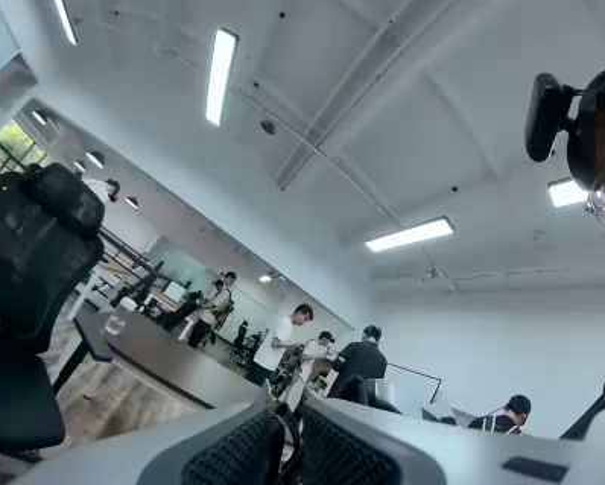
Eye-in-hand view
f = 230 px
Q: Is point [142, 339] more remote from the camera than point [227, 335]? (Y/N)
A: N
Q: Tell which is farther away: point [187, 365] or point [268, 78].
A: Point [268, 78]
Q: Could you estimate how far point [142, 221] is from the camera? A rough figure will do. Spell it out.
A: Four hundred ninety-three centimetres
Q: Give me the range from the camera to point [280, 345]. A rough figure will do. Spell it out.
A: Two hundred fifty-two centimetres
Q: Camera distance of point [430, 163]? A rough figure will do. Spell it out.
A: Two hundred fifty-two centimetres
